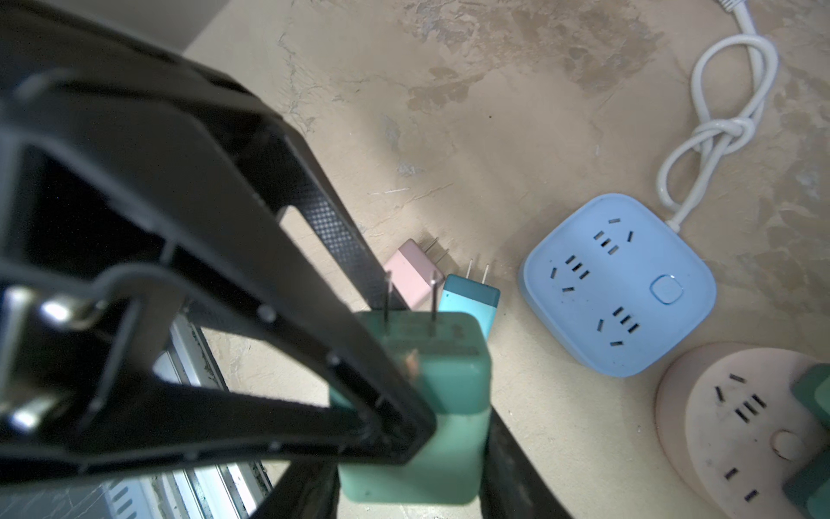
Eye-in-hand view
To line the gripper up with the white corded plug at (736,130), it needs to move 22.9 cm right.
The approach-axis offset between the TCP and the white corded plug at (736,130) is 15.3 cm.
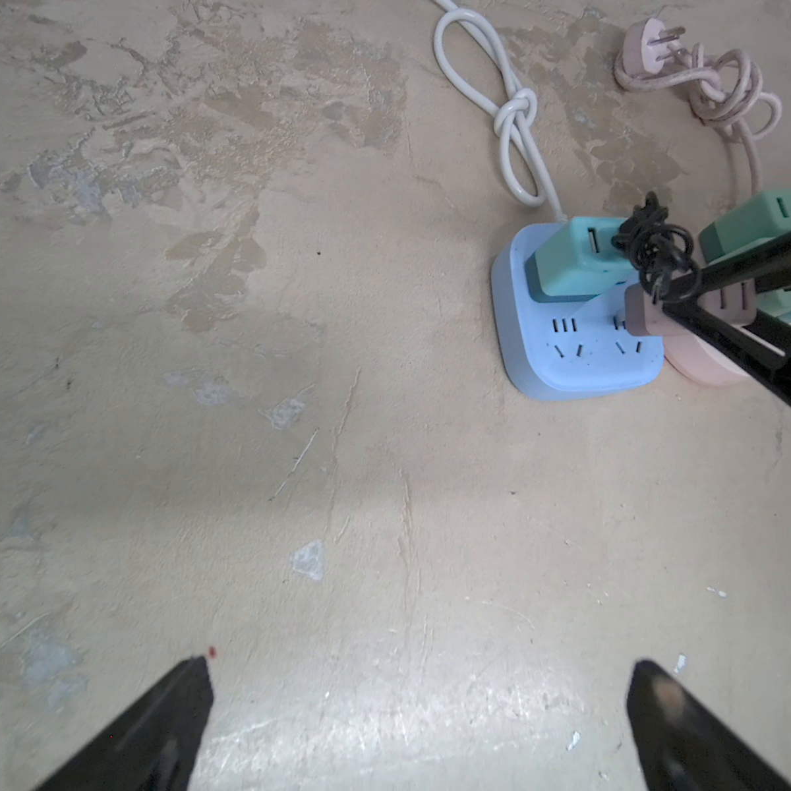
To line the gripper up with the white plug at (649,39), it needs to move 17.8 cm right.
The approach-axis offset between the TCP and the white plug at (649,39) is 34.0 cm.
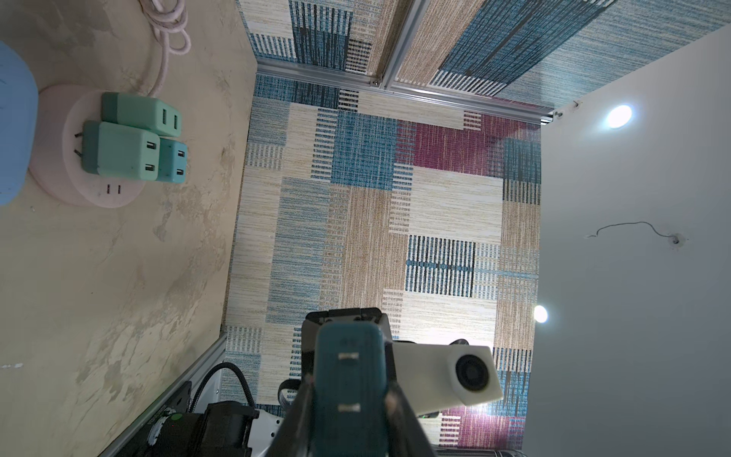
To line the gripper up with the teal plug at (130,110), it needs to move 19.0 cm left.
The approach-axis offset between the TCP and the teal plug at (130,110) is 18.3 cm.
